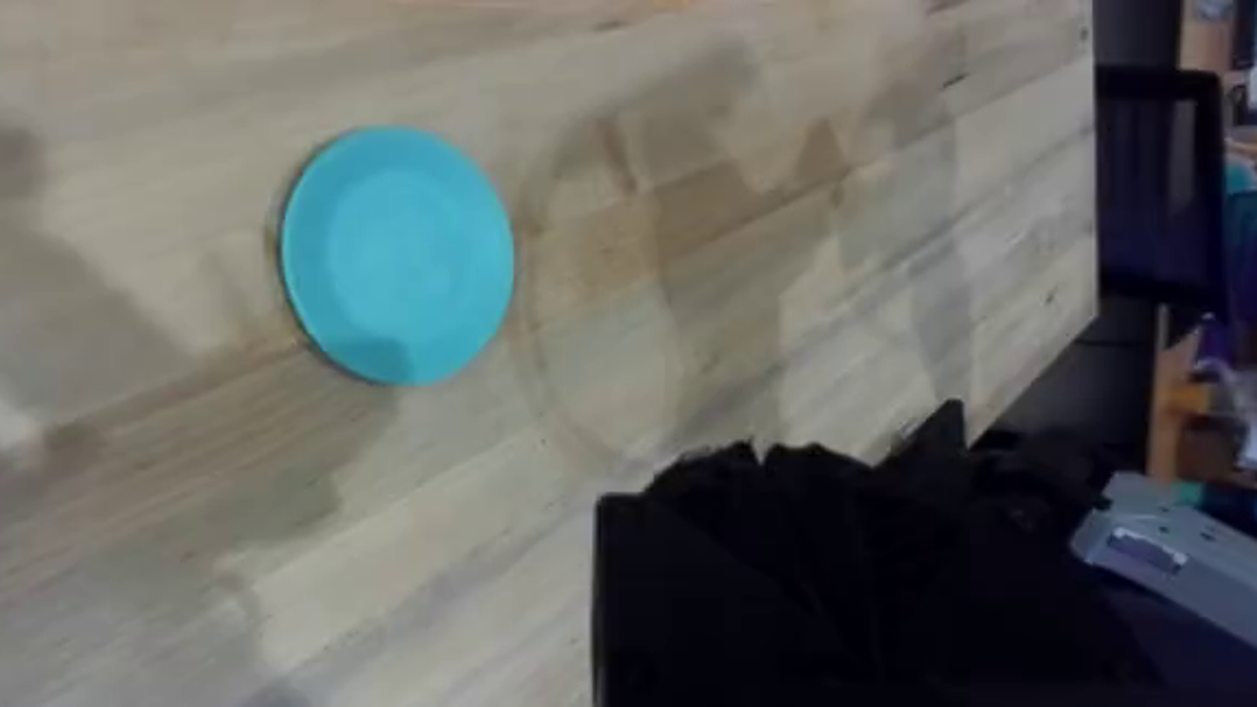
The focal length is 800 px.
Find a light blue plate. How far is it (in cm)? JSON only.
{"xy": [395, 222], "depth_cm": 35.7}
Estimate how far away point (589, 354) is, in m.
0.447
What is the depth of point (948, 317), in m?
0.734
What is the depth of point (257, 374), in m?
0.328
